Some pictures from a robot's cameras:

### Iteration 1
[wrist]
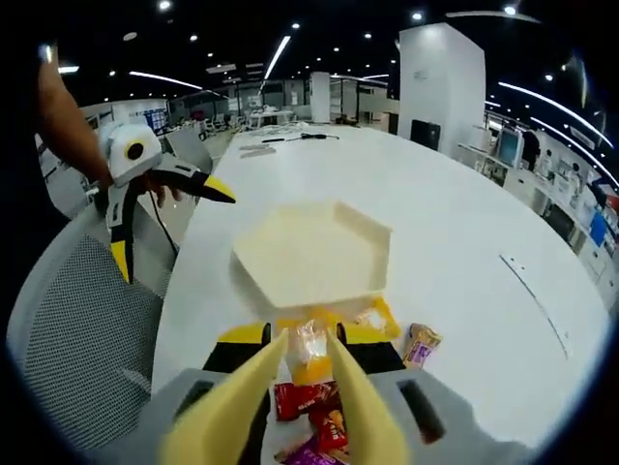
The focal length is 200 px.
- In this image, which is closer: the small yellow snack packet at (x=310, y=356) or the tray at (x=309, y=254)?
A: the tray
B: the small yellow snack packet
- B
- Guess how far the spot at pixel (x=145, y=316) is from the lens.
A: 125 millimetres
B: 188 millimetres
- B
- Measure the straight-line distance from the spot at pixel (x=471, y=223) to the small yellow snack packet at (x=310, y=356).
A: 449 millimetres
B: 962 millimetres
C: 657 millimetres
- A

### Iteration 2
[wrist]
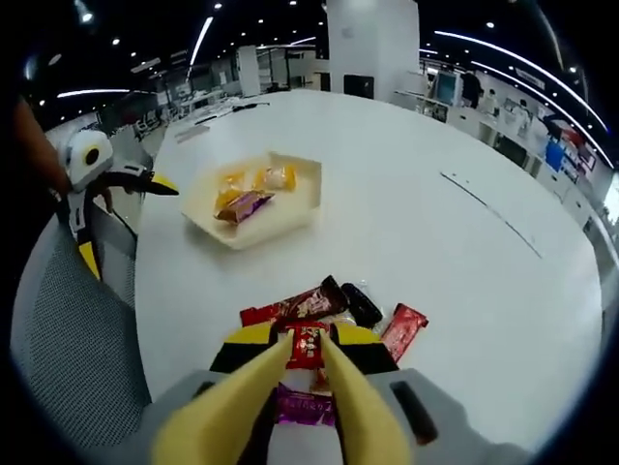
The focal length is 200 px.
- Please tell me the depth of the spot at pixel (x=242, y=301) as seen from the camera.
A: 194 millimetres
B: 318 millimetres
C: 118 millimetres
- A
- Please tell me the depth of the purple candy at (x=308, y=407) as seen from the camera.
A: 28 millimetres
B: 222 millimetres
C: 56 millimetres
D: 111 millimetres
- D
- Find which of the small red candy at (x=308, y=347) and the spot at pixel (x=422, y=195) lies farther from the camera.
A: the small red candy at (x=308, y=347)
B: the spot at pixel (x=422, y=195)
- B
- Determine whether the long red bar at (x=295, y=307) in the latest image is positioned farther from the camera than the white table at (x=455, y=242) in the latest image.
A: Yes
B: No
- B
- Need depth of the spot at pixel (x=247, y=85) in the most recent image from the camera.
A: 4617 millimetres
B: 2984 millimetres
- A
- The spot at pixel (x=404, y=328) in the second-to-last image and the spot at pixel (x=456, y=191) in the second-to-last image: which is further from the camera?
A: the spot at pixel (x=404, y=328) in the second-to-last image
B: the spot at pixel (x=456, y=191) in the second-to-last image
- B
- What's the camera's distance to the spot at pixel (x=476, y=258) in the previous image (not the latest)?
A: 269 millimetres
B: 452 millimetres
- A
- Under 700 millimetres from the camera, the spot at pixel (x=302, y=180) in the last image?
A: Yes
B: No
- A
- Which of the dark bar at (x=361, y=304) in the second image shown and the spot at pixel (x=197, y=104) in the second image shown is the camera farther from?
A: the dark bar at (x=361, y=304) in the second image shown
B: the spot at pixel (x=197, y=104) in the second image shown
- B
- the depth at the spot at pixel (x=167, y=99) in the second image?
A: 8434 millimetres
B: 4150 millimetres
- B
